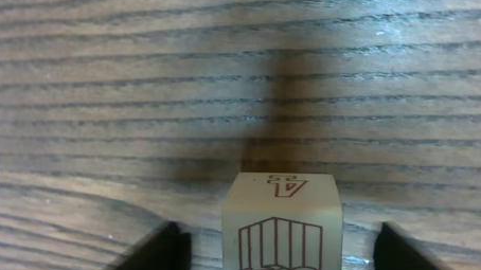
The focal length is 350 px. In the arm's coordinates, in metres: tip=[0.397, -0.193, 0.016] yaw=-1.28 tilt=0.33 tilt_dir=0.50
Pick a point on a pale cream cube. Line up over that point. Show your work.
Pale cream cube: pixel (280, 257)
Going straight down, the gripper lands at: (266, 242)
Gap right in the image ~ 0.004 m
Gap up in the image ~ 0.001 m
Image right, in the arm's axes = (cos(yaw), sin(yaw)) = (cos(-1.28), sin(-1.28)) = (0.287, -0.958)
Image up, in the arm's axes = (-sin(yaw), cos(yaw)) = (0.958, 0.287)
Move = gap right * image right + gap up * image up = 0.004 * (0.287, -0.958) + 0.001 * (0.958, 0.287) = (0.002, -0.004) m
New position = tip + move = (0.397, -0.193) + (0.002, -0.004) = (0.399, -0.197) m
Length of the move = sqrt(0.002**2 + (-0.004)**2) = 0.004 m
Already lined up (within 0.02 m)? 0.004 < 0.02, so yes
